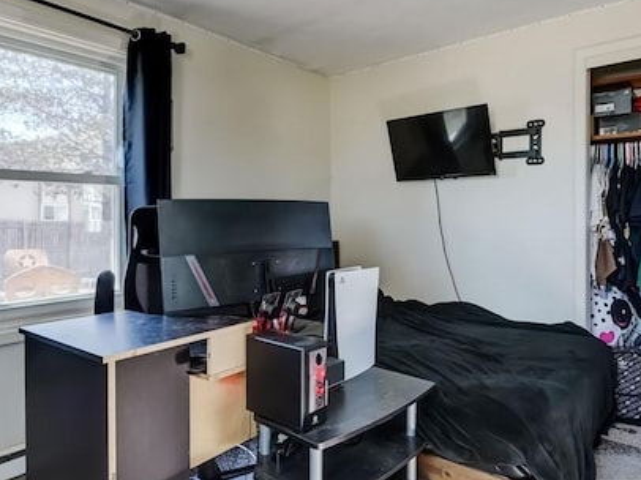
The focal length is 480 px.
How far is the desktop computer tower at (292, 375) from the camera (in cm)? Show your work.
Endpoints: (287, 333), (287, 429)
Actual span ≈ 27.8 cm
Span in the image = 429 − 333 = 96 px
Distance = focal length × actual span ÷ span in the image = 480 × 27.8 ÷ 96 = 139.0 cm
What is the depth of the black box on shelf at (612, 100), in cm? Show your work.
Endpoints: (590, 105), (633, 99)
Actual span ≈ 25.6 cm
Span in the image = √((633 − 590)² + (105 − 99)²) = 43 px
Distance = focal length × actual span ÷ span in the image = 480 × 25.6 ÷ 43 = 285.8 cm
